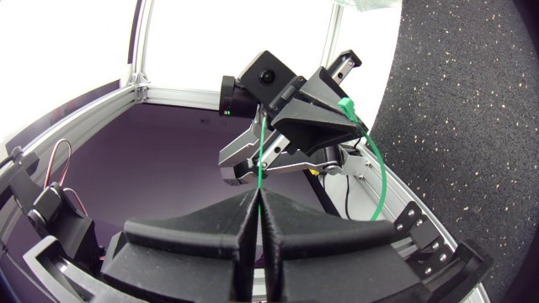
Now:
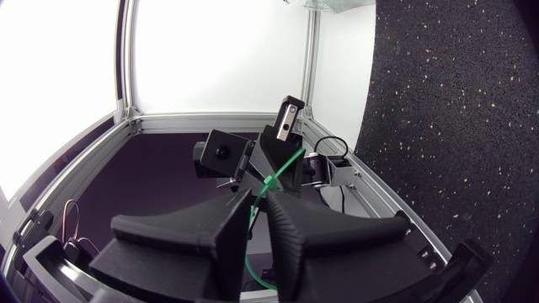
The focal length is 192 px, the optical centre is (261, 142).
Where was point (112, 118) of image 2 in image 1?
[118, 80]
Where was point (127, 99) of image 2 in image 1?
[137, 65]
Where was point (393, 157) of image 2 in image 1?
[407, 150]
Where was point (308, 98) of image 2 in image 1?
hidden
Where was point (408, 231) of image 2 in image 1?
[420, 222]
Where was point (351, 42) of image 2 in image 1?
[373, 39]
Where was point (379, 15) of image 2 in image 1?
[404, 17]
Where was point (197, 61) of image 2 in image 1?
[215, 36]
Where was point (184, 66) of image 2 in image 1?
[201, 39]
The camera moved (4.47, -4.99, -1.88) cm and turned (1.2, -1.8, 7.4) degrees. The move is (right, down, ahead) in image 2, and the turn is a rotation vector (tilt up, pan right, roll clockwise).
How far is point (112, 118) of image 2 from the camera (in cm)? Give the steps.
In image 1: (118, 80)
Lens distortion: too large to triangulate
Depth ≈ 56.3 cm
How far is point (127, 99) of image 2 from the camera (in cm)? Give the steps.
In image 1: (137, 65)
Lens distortion: too large to triangulate
Depth ≈ 63.2 cm
